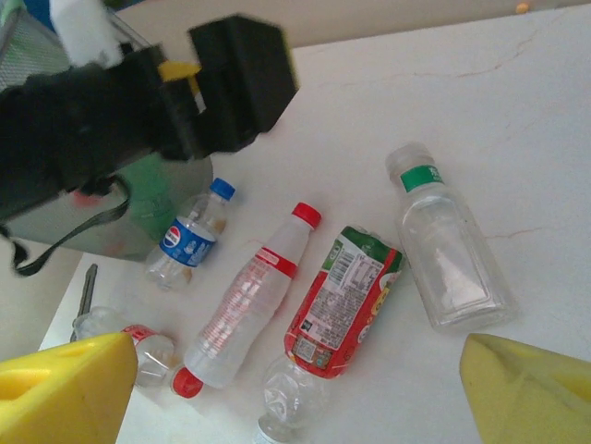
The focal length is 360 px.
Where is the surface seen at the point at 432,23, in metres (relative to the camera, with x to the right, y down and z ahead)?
(0.164, -0.235, 0.426)

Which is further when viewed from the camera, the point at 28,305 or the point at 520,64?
the point at 28,305

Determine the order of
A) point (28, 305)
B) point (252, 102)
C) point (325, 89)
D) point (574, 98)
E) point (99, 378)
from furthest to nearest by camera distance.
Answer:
point (28, 305)
point (325, 89)
point (574, 98)
point (252, 102)
point (99, 378)

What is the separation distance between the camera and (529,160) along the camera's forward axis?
0.303m

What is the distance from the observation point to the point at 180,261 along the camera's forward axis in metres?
0.449

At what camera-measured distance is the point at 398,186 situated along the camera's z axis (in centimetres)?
32.0

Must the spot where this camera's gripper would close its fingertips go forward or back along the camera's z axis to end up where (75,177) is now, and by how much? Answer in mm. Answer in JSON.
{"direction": "forward", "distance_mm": 82}

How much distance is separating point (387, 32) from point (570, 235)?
0.334m

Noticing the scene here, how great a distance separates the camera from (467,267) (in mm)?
250

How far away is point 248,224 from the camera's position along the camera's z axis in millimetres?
466

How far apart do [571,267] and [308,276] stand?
0.226 m

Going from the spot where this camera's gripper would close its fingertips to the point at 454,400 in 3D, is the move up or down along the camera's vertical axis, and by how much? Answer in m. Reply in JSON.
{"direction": "down", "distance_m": 0.103}

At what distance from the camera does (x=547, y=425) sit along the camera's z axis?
0.064 m

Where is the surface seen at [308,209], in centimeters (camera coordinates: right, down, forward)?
(1.6, -1.3, 38.4)

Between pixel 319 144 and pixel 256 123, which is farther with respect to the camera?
pixel 319 144

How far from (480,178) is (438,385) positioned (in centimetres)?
17.9

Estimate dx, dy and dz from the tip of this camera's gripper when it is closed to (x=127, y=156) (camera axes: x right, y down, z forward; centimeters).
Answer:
(-9.1, -6.9, 10.2)

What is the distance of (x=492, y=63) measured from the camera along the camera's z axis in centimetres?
35.2

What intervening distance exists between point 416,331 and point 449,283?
2.93 inches

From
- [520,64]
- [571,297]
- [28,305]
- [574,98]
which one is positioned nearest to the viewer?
[571,297]

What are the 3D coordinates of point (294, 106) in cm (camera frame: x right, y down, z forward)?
(0.1, -15.7, 49.6)

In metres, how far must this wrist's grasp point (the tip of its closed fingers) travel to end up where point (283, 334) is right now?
0.300

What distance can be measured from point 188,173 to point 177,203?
4.8 cm

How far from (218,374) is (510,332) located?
25.0 cm

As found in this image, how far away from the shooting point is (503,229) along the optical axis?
0.297 m

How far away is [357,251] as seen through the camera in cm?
29.4

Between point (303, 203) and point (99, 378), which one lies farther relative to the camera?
point (303, 203)
